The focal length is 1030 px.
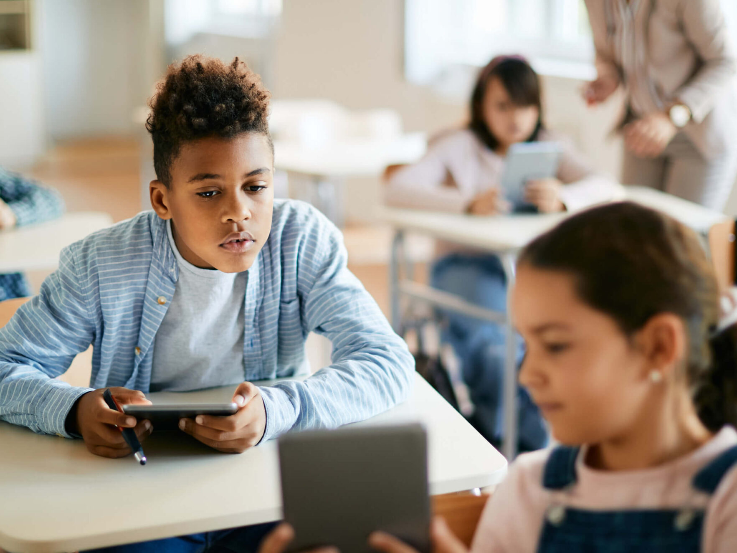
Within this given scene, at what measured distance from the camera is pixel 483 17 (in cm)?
559

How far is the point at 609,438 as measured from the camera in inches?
34.9

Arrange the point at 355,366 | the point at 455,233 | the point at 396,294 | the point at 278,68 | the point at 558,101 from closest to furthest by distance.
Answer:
the point at 355,366, the point at 455,233, the point at 396,294, the point at 558,101, the point at 278,68

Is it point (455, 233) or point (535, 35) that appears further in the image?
point (535, 35)

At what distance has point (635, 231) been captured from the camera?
0.86m

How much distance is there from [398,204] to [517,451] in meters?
0.79

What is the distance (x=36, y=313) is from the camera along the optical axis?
1437 mm

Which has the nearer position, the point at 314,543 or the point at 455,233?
the point at 314,543

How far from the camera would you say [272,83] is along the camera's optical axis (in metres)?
6.69

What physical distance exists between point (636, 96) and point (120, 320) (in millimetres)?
2095

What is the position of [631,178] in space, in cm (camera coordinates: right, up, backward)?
(81, 30, -320)

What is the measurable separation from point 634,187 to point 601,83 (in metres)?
0.33

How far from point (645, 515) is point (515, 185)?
207 cm

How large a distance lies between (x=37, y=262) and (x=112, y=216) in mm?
4031

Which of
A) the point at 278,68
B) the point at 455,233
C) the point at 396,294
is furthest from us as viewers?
the point at 278,68

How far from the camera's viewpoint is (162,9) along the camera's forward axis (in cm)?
824

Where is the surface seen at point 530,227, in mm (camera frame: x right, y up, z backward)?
(427, 129, -2707)

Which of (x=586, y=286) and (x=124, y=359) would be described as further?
(x=124, y=359)

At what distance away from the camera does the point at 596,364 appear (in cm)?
84

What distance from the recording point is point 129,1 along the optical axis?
8.59m

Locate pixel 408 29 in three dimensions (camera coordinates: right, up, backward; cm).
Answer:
(22, 136, -567)

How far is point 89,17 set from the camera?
27.9ft

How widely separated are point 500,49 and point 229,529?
14.2 ft
